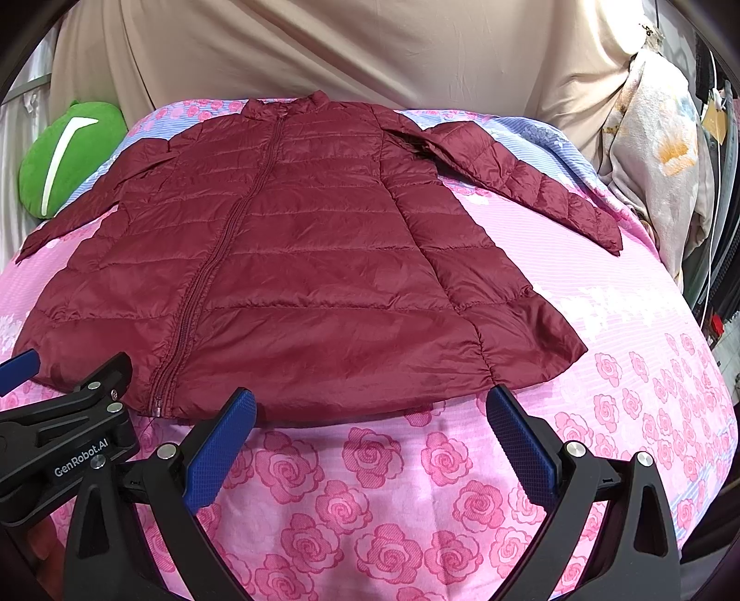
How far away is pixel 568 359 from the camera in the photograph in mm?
174

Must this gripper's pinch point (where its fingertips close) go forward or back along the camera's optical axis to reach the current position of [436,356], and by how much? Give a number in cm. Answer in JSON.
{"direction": "forward", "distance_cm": 4.0}

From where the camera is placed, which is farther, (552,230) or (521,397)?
(552,230)

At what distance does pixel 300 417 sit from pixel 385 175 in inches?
14.31

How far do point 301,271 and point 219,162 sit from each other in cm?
37.0

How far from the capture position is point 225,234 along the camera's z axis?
10.25 inches

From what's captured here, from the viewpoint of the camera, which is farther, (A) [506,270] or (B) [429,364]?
(A) [506,270]

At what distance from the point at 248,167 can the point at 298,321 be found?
0.367m

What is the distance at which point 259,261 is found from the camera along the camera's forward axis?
230 mm

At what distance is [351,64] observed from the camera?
0.474 metres

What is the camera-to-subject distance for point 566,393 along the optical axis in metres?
0.188

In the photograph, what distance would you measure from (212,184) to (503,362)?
1.406ft

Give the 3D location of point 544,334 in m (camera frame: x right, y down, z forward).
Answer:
(0.136, 0.019, 0.198)

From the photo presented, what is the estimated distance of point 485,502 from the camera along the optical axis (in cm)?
13.8

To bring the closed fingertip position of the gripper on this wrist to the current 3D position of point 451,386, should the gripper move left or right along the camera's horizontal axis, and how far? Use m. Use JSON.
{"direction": "right", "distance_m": 0.044}

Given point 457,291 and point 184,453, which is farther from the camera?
point 457,291

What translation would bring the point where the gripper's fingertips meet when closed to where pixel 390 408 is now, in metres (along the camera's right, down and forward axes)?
(0.008, 0.016, 0.020)

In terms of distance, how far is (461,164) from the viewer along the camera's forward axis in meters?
0.410

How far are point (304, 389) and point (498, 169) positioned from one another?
0.493 metres

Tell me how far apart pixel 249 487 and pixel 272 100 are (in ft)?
2.499

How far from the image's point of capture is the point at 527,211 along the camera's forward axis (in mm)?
394

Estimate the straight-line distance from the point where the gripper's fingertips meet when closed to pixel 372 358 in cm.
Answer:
3.6

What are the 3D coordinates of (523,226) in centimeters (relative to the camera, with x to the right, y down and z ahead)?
(21.4, -12.1, 35.6)

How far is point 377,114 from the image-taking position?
1.597ft

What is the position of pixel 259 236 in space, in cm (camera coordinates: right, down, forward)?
(-11.1, -7.3, 25.8)

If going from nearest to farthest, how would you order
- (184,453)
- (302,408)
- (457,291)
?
(184,453) → (302,408) → (457,291)

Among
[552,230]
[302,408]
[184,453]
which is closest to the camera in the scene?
[184,453]
